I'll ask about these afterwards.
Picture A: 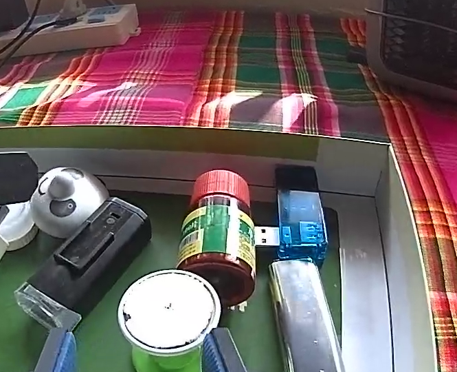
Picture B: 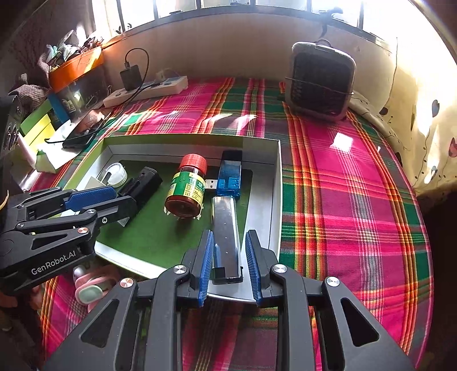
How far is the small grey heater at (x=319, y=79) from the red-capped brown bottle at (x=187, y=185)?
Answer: around 258 mm
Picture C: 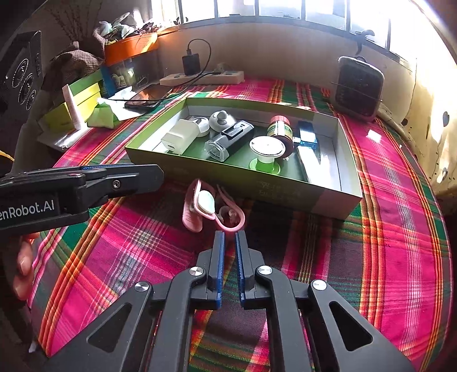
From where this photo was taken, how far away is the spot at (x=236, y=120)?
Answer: around 237 mm
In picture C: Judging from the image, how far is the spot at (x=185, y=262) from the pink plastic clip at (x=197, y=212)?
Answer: around 41 mm
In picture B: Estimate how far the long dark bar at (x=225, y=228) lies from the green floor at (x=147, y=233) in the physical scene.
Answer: around 76 mm
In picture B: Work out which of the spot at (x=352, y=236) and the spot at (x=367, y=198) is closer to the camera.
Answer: the spot at (x=352, y=236)
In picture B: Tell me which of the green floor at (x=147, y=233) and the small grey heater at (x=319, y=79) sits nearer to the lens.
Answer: the green floor
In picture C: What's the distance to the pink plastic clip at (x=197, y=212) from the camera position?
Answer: around 132 mm
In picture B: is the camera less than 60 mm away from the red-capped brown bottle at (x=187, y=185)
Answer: no
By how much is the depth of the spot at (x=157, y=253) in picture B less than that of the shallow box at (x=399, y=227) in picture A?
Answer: 39 mm
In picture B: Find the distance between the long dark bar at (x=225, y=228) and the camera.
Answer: around 141 mm
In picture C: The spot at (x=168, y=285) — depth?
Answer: around 72 mm
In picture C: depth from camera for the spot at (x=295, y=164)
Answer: around 189 mm
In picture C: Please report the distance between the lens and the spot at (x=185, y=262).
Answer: around 127 mm
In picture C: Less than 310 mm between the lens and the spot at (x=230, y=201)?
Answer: yes
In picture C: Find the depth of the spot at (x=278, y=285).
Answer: around 66 mm
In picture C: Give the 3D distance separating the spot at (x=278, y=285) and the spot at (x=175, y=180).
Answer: around 148 mm
